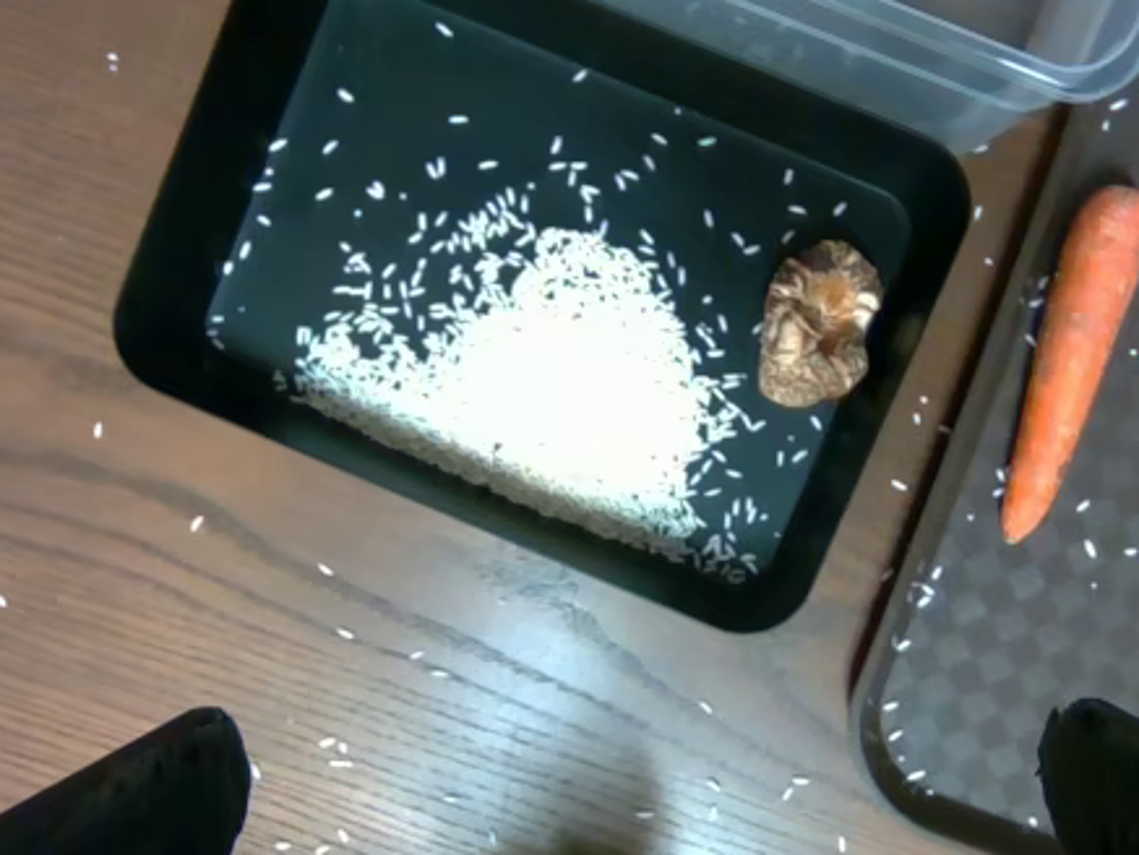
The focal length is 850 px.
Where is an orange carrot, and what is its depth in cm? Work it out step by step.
Position in the image: (1106, 248)
Endpoints: (1004, 535), (1128, 188)
Size in the image = sqrt((1128 - 1004)^2 + (535 - 188)^2) = 368 px
Real size ≈ 13.4 cm
Depth = focal length * real size / size in the image = 850 * 13.4 / 368 = 31.0 cm
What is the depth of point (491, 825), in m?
0.35
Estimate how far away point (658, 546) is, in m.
0.34
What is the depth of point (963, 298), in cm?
33.1
